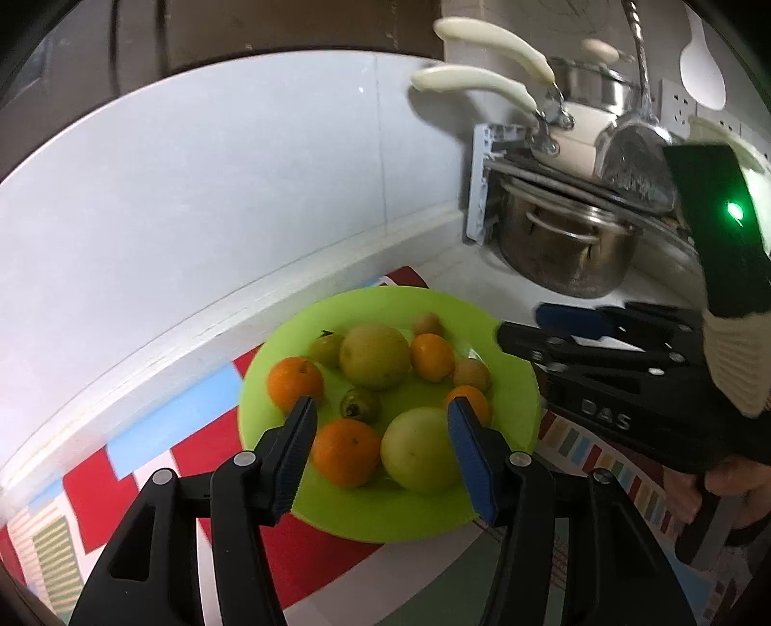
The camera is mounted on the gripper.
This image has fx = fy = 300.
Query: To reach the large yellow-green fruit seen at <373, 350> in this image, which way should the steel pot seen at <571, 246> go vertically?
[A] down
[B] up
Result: [A] down
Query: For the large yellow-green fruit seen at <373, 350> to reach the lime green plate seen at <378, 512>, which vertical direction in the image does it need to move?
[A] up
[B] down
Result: [B] down
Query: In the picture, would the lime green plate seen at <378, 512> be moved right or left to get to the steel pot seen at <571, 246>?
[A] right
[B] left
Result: [A] right
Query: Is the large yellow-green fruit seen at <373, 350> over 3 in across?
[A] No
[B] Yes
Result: [A] No
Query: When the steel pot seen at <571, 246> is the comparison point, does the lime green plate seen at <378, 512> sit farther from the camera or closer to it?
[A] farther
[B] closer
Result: [B] closer
